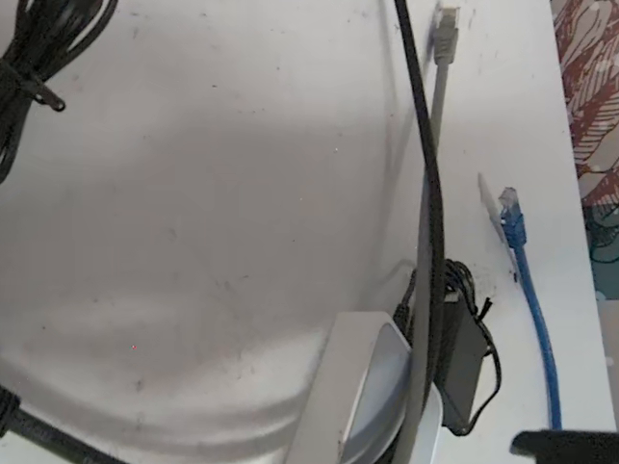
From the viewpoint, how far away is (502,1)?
0.548 m

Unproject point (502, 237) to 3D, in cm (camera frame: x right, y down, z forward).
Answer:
(12.4, 0.2, 49.4)

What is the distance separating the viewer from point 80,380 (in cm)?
19.2

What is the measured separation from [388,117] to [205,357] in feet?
0.610

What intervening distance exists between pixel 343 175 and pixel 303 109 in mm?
40

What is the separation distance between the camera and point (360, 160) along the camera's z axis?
1.131 feet

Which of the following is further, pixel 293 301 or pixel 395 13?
pixel 395 13

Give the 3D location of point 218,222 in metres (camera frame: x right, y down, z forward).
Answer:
(-0.036, -0.004, 0.251)

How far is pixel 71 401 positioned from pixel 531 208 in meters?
0.428

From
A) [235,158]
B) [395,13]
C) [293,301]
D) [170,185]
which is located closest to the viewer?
[170,185]

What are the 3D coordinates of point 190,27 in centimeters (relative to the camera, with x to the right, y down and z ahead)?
(-4.7, -7.5, 24.7)

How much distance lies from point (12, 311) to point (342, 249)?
17.9 cm

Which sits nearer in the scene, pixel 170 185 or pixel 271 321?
pixel 170 185

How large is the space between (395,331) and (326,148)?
84 mm

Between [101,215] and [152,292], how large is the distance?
3.2 cm

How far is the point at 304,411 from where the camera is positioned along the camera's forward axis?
0.285 m

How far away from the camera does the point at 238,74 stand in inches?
10.60

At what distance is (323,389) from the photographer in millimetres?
288

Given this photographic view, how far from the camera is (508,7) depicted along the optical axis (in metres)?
0.557

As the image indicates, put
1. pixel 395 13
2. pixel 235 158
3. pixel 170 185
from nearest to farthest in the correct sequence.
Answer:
1. pixel 170 185
2. pixel 235 158
3. pixel 395 13

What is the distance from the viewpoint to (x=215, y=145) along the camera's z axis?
25.4 cm

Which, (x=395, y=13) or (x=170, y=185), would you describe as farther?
(x=395, y=13)

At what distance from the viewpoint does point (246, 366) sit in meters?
0.258
